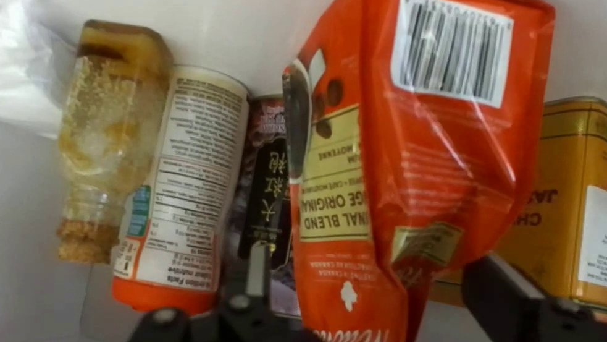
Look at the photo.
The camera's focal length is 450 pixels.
**Compute the real length of the cork bottle at (108, 127). Report lengths in inches.**
4.7 inches.

**Depth to the orange-lidded can at (183, 182), please. Report lengths in inches.**
10.1 inches.

**In this picture, how far from the camera is the cork bottle at (108, 127)? Report lengths in inches.**
8.8 inches.

